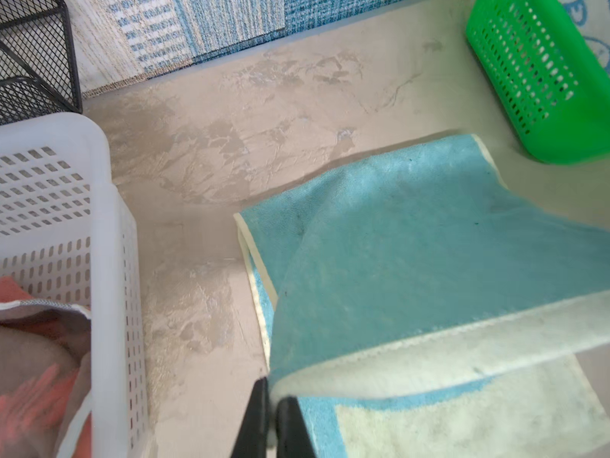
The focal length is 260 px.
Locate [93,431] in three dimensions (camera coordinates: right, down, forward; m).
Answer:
(-0.103, 0.092, 0.115)

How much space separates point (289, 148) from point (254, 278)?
136 mm

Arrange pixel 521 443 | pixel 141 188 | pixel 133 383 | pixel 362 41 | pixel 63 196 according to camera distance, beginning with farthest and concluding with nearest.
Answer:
pixel 362 41
pixel 141 188
pixel 521 443
pixel 63 196
pixel 133 383

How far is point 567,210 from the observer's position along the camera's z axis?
27.9 centimetres

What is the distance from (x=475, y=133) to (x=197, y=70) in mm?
329

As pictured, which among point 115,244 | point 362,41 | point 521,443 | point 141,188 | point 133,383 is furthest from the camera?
point 362,41

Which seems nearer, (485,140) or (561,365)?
(561,365)

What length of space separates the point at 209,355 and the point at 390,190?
0.729 ft

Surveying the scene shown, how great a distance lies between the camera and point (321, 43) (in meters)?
0.323

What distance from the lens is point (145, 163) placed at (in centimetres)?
26.6

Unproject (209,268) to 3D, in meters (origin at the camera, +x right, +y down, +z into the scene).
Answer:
(-0.094, 0.035, 0.241)

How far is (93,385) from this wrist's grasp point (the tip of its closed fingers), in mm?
101

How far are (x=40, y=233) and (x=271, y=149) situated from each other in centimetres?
24.8

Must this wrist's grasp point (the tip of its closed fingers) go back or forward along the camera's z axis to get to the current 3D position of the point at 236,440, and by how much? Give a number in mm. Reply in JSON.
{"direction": "back", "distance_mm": 28}

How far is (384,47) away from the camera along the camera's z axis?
1.068 feet

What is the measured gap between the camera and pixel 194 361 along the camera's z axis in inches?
8.66

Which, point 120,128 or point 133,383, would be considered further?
point 120,128

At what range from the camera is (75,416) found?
0.115 meters

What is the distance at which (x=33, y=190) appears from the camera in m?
0.189

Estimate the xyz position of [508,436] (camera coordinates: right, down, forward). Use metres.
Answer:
(0.155, 0.149, 0.225)

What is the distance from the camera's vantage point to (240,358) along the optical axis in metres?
0.223

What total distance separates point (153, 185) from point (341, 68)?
0.256 meters

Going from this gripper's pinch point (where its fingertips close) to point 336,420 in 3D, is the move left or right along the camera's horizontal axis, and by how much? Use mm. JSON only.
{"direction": "right", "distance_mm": 37}

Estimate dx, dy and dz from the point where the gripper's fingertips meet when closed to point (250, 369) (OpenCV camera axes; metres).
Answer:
(-0.036, 0.066, 0.127)

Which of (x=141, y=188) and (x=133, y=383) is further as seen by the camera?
(x=141, y=188)

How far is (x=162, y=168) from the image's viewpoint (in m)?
0.265

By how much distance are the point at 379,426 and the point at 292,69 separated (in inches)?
13.82
